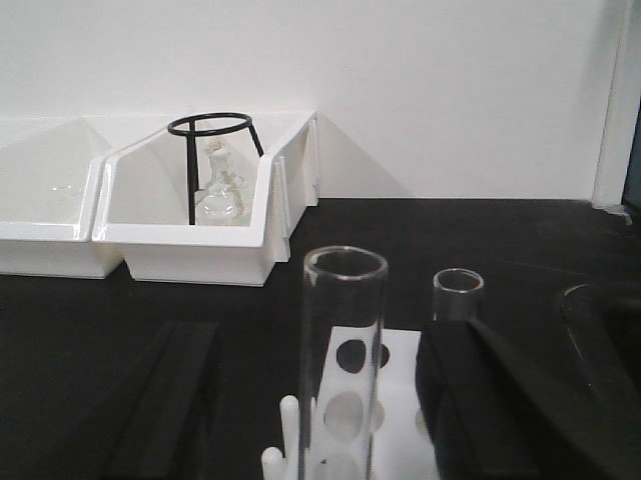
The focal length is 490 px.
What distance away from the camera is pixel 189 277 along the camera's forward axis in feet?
1.471

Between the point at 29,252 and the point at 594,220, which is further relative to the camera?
the point at 594,220

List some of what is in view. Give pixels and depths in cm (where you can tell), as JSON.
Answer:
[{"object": "white rack", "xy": [398, 384], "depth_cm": 18.6}, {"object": "clear glass test tube", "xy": [343, 350]}]

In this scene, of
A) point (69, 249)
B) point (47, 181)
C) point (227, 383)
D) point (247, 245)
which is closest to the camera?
point (227, 383)

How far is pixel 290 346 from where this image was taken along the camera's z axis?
14.18 inches

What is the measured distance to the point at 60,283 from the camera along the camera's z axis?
0.471 meters

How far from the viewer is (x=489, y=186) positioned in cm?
58.1

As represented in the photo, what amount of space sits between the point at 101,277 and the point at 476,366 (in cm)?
44.6

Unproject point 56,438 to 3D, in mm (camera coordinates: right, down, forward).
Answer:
(-157, 128, 299)

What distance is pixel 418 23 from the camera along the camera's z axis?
0.524m

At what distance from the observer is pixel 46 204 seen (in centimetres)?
56.6

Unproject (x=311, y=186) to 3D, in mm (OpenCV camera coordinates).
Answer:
(-9, -45, 586)

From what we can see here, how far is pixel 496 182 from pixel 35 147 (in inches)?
20.51

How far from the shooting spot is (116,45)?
1.950 ft

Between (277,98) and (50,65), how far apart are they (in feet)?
0.953

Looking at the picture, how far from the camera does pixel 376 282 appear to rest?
11.5 centimetres

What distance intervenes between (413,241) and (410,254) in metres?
0.027

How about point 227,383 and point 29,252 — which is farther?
point 29,252
